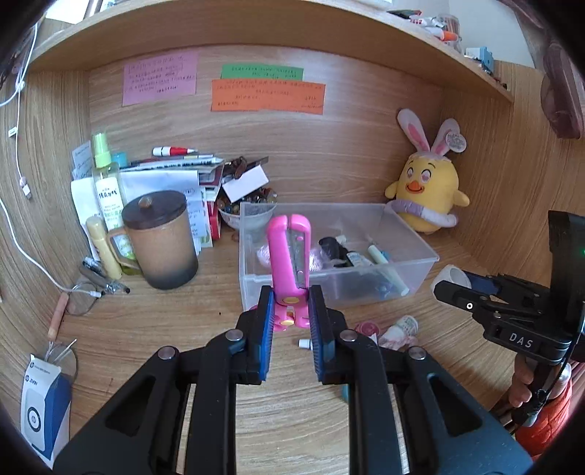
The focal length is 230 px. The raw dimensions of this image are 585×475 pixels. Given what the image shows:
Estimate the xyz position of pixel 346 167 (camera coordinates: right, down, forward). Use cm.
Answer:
(11.8, -14.9, 46.5)

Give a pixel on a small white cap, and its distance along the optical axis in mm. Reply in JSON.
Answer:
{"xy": [304, 344], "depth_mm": 222}

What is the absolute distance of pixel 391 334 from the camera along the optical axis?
21.4 centimetres

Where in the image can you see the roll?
[451,277]

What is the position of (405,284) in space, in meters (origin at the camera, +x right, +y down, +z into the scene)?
(0.156, 0.067, 0.276)

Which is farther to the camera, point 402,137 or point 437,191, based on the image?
point 402,137

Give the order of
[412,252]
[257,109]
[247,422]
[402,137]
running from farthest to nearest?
1. [402,137]
2. [257,109]
3. [412,252]
4. [247,422]

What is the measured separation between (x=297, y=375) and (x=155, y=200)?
26.3 cm

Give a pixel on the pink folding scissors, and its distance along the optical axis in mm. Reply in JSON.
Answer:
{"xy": [288, 263], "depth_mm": 105}

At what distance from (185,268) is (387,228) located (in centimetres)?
33.3

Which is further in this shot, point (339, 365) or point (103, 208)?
point (103, 208)

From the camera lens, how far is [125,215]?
0.213 m

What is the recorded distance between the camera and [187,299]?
0.870 feet

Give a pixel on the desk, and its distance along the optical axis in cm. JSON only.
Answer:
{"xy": [285, 420], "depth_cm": 15.5}

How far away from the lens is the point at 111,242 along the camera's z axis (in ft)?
0.742

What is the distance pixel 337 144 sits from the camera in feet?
1.416

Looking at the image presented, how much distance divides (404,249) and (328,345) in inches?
12.11

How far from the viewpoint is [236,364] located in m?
0.064

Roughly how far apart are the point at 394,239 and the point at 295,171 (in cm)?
23.4

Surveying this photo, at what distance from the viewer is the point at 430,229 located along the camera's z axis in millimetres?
414

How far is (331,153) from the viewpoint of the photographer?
44.0 centimetres
